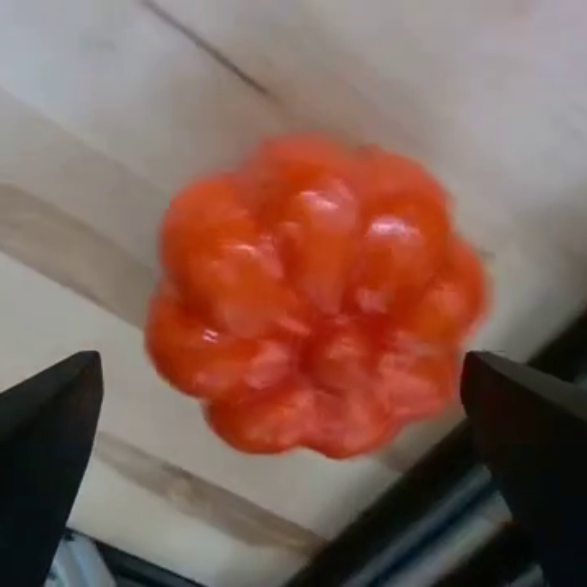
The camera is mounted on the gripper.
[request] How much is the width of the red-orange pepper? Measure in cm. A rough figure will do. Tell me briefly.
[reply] About 7 centimetres across.
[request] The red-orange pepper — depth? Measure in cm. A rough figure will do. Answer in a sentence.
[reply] That's 11 centimetres.
